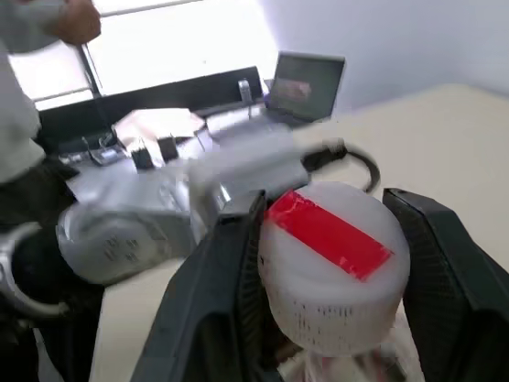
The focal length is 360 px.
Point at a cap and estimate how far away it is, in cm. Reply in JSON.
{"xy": [329, 268], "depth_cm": 7.6}
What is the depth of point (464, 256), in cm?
6.5
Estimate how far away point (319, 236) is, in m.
0.081
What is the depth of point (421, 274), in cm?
7.4
